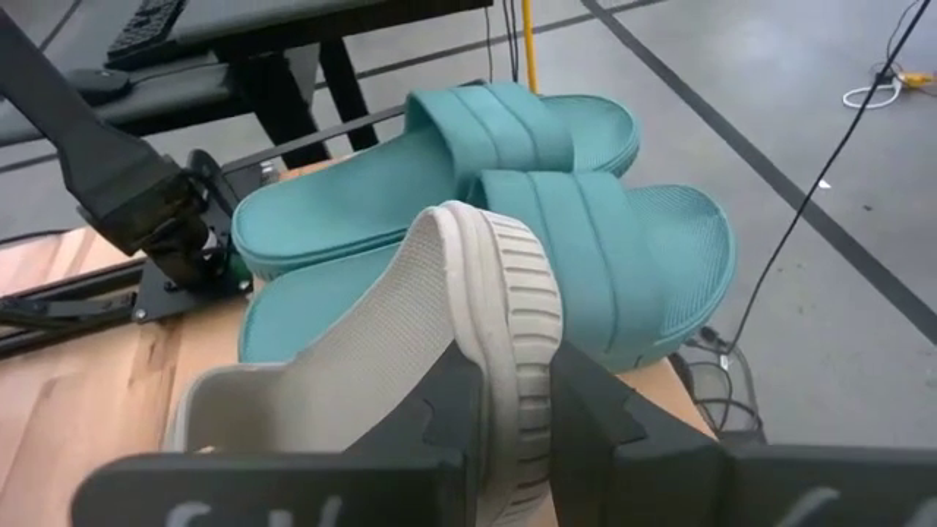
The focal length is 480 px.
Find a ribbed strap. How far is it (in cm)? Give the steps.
Location: (574, 210)
Opposite edges: (532, 173), (652, 345)
Size in the image = sqrt((652 - 532)^2 + (345 - 173)^2) = 210 px
Actual size: about 10.0 cm
Depth = focal length * actual size / size in the image = 480 * 10.0 / 210 = 22.9 cm
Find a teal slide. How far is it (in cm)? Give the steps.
Location: (330, 214)
Opposite edges: (235, 218), (616, 104)
Size in the image = sqrt((616 - 235)^2 + (218 - 104)^2) = 398 px
Actual size: about 25.6 cm
Depth = focal length * actual size / size in the image = 480 * 25.6 / 398 = 30.9 cm
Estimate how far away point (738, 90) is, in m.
1.98
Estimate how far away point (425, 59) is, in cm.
263.0
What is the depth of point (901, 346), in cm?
119.9
